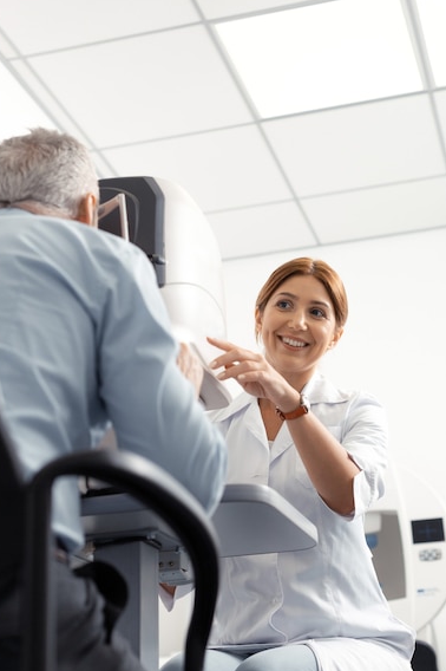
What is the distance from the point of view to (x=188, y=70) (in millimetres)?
3850

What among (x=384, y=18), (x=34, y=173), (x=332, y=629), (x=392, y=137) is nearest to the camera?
(x=34, y=173)

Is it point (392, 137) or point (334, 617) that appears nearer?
point (334, 617)

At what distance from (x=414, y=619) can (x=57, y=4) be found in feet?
8.74

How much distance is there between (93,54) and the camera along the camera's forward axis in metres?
3.75

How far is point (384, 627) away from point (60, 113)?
2.97 metres

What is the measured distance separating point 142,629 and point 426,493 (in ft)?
9.34

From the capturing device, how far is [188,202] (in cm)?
194

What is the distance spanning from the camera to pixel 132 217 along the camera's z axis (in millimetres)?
1897

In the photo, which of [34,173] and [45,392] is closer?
[45,392]

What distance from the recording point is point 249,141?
436cm

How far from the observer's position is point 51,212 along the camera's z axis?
1363mm

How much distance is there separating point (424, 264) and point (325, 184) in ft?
2.91

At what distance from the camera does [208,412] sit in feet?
7.34

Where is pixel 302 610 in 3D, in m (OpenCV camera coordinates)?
(0.15, 0.52, 1.82)

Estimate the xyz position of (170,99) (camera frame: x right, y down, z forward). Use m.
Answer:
(-0.22, -0.99, 4.03)

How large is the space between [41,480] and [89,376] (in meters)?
0.38

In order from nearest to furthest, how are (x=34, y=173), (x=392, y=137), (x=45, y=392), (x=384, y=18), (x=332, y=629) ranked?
(x=45, y=392)
(x=34, y=173)
(x=332, y=629)
(x=384, y=18)
(x=392, y=137)

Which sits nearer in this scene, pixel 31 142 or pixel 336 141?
pixel 31 142

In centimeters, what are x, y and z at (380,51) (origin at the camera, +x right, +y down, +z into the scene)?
(62, -111, 378)

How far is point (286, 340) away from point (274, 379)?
533 millimetres

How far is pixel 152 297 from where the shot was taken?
3.85ft

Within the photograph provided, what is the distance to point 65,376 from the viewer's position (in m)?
1.06
